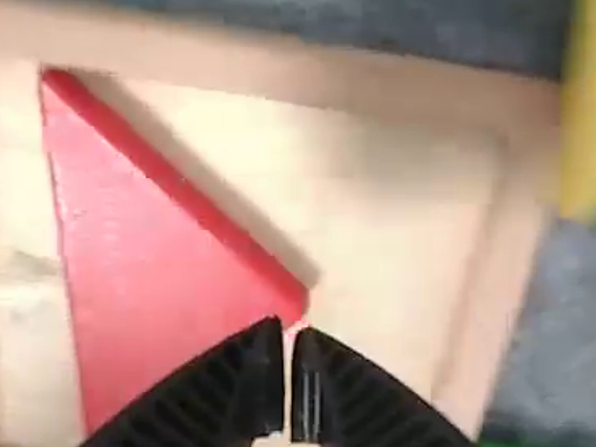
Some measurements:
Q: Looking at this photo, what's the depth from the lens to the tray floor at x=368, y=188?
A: ~15.0 centimeters
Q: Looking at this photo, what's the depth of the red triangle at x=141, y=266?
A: ~15.6 centimeters
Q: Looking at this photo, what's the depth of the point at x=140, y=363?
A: ~16.8 centimeters
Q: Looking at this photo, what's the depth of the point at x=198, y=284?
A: ~15.6 centimeters
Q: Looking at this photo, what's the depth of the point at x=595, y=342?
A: ~16.4 centimeters
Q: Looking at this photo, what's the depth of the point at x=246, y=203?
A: ~15.3 centimeters
